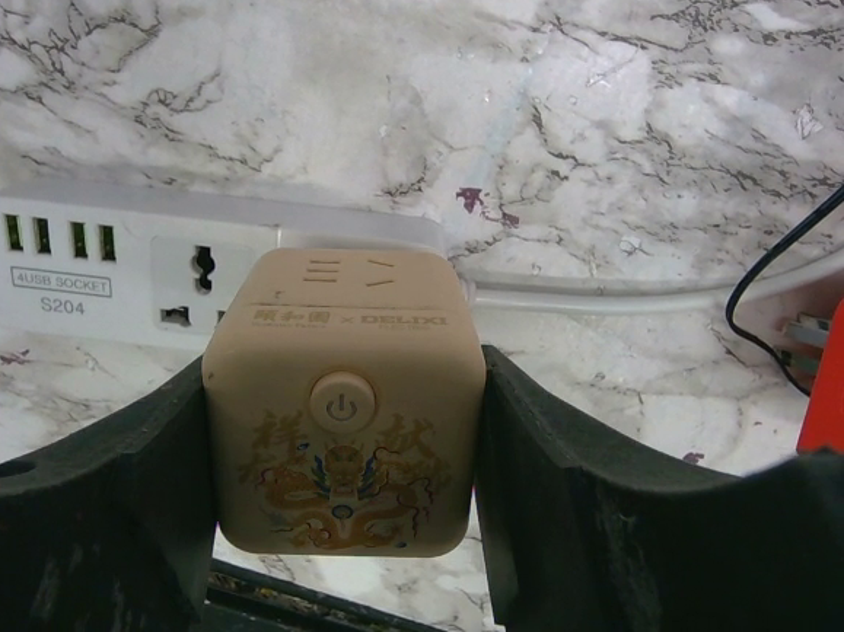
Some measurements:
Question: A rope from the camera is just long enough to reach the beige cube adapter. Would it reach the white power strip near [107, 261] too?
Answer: No.

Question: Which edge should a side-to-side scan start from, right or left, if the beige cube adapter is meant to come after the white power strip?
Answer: Left.

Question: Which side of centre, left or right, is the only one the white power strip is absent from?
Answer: Right.

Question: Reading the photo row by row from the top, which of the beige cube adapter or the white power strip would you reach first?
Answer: The white power strip.

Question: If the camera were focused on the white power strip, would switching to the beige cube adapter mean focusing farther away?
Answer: No.

